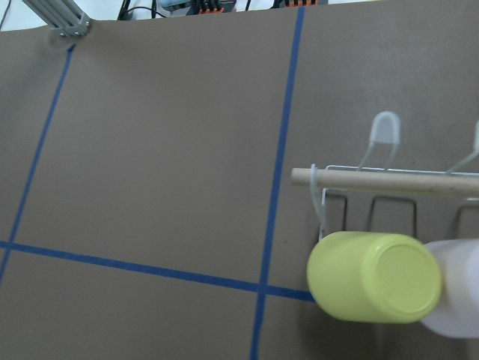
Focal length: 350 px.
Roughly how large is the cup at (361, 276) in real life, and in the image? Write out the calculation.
Actual size ≈ 10.3 cm
Edge pixels: (307, 273), (441, 281)
Size in pixels = √((441 − 307)² + (281 − 273)²) = 134 px
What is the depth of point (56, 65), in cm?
61.3
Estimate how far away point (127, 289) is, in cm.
44.4
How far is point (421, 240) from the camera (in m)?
0.363
